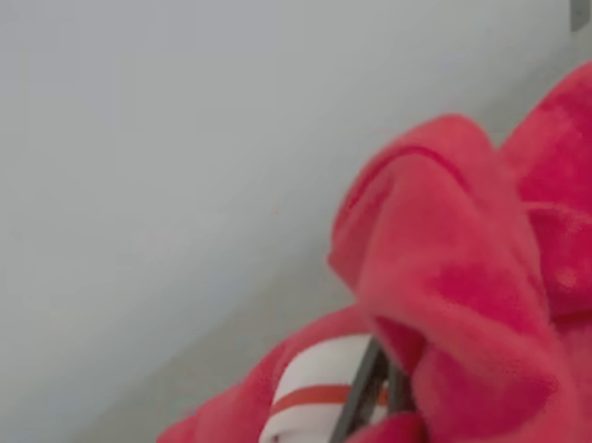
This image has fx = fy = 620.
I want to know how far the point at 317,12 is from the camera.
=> 49.4 centimeters.
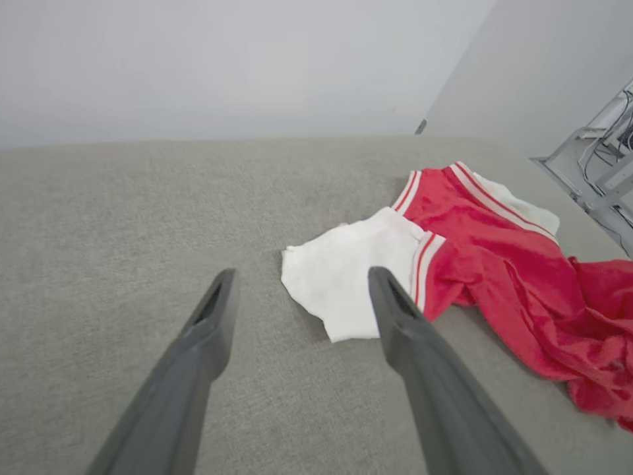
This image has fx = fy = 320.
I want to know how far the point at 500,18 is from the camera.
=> 69.2 centimeters.
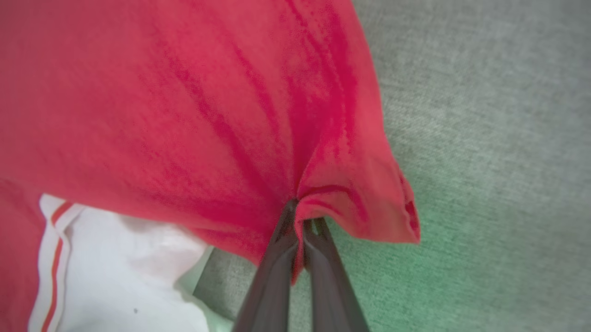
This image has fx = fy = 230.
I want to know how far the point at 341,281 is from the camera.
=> 6.0 centimeters.
